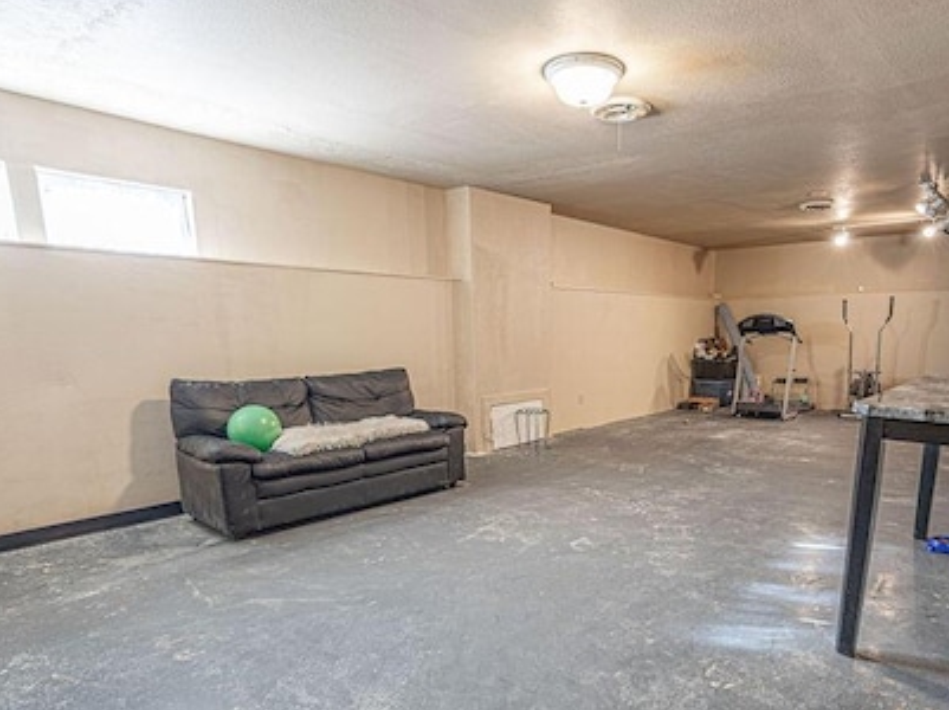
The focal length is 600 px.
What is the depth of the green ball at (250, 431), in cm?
369.7
